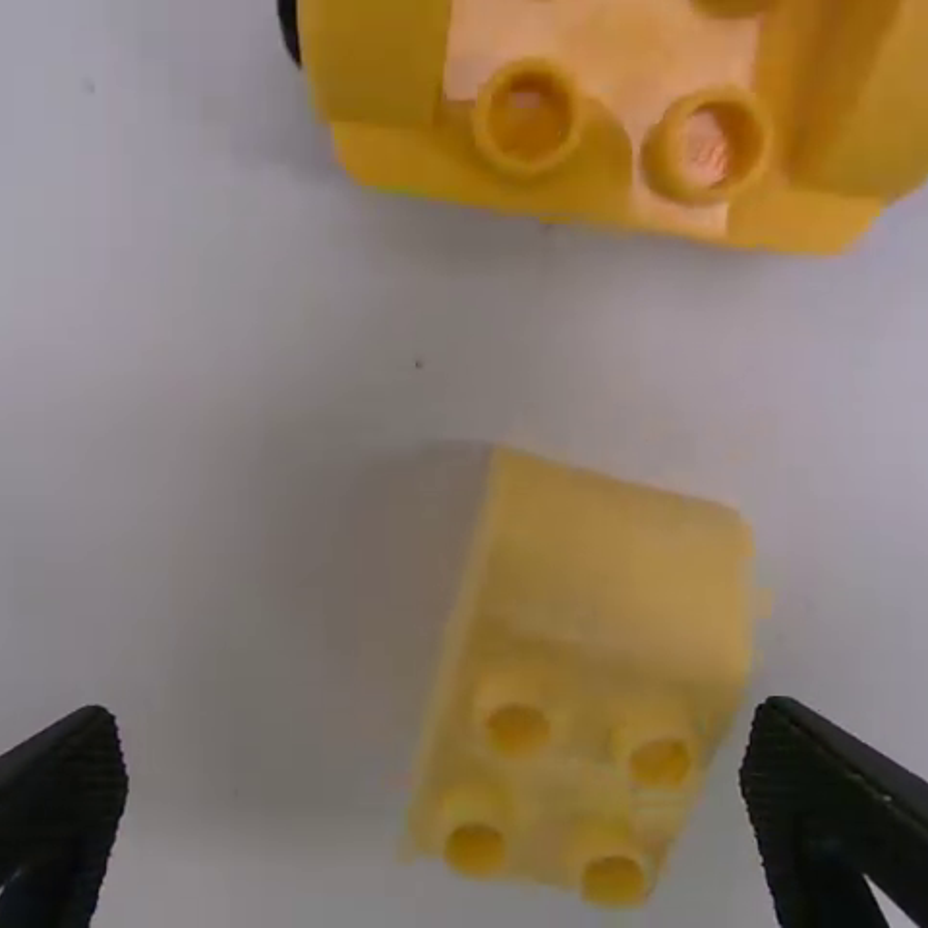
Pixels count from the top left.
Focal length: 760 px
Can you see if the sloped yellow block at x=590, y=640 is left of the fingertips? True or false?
False.
